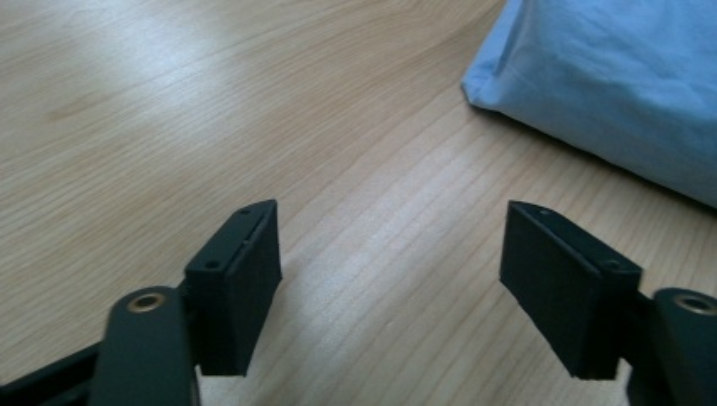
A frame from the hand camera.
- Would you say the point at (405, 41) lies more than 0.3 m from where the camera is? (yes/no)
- no
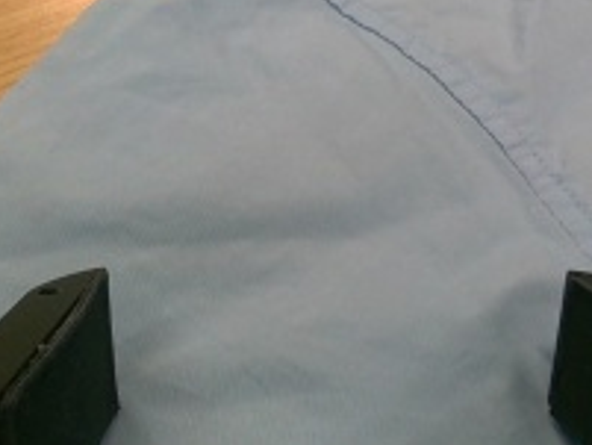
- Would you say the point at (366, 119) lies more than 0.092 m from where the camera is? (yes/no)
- yes
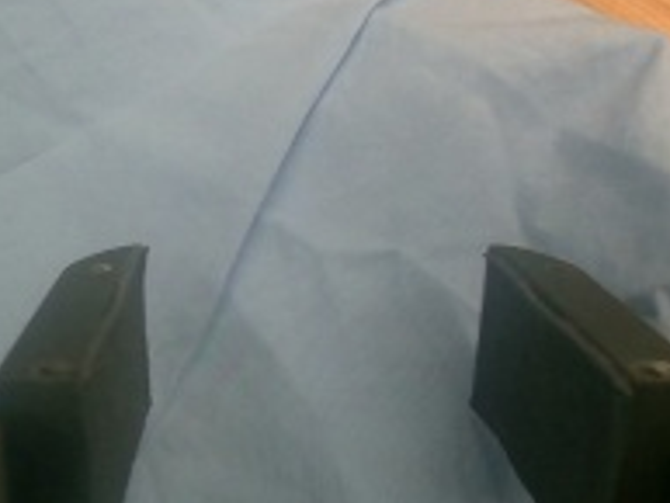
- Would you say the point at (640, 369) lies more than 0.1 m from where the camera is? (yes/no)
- no
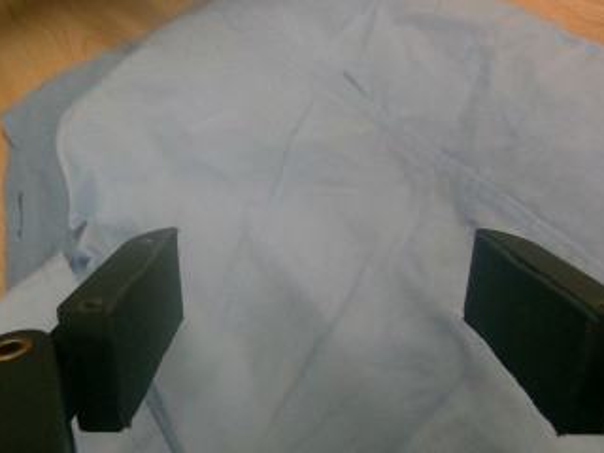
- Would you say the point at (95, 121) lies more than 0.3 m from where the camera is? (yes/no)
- no
